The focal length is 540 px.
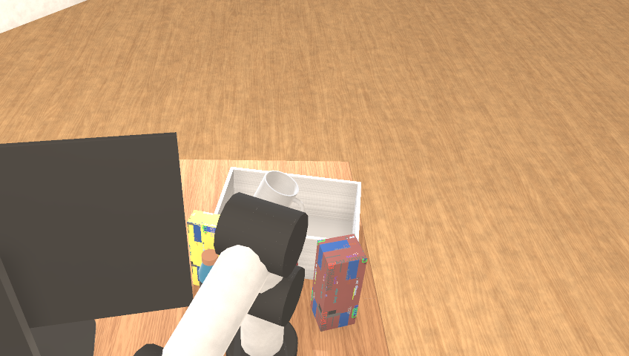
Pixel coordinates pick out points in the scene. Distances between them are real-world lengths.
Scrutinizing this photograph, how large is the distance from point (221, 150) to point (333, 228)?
163.4 centimetres

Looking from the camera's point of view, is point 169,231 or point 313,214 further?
point 313,214

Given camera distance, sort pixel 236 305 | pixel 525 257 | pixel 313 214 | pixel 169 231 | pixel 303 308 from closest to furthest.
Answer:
1. pixel 236 305
2. pixel 169 231
3. pixel 303 308
4. pixel 313 214
5. pixel 525 257

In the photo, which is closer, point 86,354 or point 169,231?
point 169,231

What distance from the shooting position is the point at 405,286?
2.181 meters

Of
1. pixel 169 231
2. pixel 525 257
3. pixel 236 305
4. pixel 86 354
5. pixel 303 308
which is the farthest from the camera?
pixel 525 257

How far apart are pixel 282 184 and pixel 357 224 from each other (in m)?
0.188

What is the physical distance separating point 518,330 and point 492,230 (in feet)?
1.797

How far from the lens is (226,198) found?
3.930 feet

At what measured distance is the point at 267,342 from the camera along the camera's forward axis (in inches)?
36.74

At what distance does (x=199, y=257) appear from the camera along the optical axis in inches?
41.97

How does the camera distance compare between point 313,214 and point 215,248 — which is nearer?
point 215,248

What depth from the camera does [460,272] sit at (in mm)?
2263

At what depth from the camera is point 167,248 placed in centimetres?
85.7

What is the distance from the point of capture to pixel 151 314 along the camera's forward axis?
1.056 meters

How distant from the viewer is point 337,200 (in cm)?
126.7

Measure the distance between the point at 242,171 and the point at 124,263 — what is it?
1.425ft

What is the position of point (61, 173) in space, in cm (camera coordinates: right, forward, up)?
(-33.9, 72.8, 0.6)

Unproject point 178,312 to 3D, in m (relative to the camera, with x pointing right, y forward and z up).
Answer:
(-0.266, 1.065, -0.264)

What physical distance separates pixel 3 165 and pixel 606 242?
98.34 inches

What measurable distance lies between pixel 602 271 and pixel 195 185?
1.850m

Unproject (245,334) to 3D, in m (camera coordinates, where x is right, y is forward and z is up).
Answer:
(-0.118, 0.933, -0.269)

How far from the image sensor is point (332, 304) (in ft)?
3.315
